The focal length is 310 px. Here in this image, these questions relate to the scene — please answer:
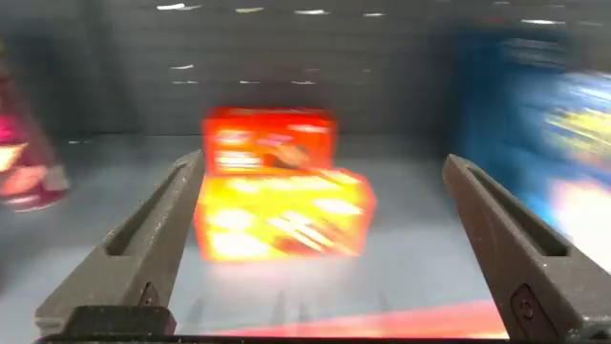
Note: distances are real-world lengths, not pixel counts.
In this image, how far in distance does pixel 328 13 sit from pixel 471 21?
0.784ft

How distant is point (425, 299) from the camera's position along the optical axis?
0.361m

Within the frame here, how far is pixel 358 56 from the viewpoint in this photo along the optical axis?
500 mm

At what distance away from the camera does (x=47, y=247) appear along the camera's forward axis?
15.20 inches

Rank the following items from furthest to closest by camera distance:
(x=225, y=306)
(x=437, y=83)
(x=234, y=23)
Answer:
(x=437, y=83) → (x=234, y=23) → (x=225, y=306)

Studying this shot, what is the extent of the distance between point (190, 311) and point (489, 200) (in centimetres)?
32.7

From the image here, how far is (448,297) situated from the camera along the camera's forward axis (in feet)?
1.195

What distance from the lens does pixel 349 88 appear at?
0.529 metres

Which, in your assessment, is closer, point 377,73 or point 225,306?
point 225,306

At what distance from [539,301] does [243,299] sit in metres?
0.320

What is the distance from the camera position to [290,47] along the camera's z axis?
470 mm

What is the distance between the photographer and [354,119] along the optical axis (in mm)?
566

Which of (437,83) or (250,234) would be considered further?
(437,83)

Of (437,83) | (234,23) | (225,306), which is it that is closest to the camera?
(225,306)

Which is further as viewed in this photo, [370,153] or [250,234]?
[370,153]

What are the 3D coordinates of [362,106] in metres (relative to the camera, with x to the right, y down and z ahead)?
(0.101, -0.117, 0.553)

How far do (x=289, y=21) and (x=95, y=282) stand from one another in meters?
0.454

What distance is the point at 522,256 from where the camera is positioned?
0.261 feet

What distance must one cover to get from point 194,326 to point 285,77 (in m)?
0.364

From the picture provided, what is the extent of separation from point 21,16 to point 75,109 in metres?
0.125

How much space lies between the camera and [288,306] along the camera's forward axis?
344mm

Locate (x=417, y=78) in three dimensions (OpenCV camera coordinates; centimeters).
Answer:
(19.6, -16.4, 54.4)

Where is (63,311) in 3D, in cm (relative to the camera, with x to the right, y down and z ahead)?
(-4.7, 2.7, 6.1)
